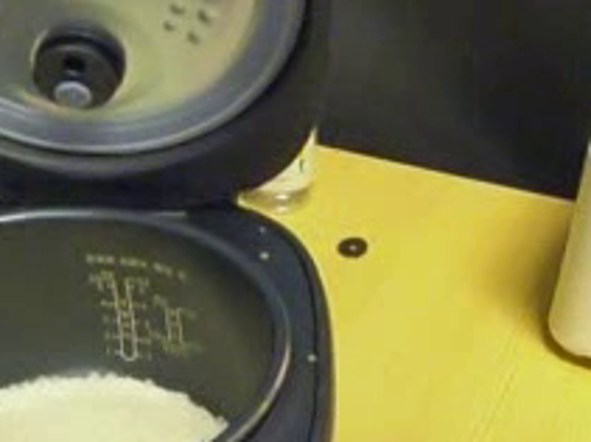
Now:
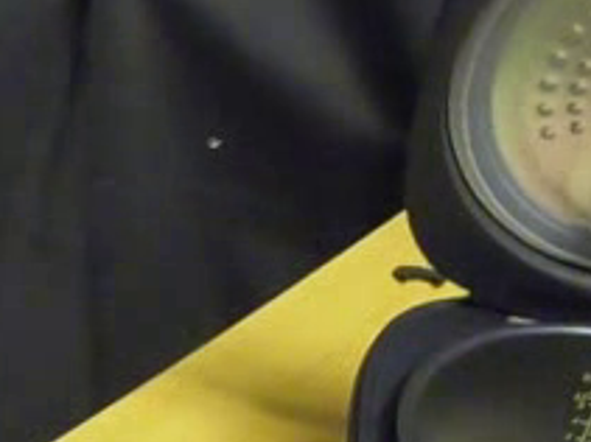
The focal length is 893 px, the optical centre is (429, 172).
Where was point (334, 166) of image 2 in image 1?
hidden
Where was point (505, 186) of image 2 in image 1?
out of view
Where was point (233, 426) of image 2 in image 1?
out of view
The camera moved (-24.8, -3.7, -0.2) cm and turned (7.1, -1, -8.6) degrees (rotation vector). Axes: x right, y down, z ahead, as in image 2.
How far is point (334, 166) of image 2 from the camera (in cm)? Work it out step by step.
In image 1: hidden, so can't triangulate
Depth ~ 95.1 cm
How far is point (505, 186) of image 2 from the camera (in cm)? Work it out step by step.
In image 1: out of view, so can't triangulate
Depth ~ 39.2 cm
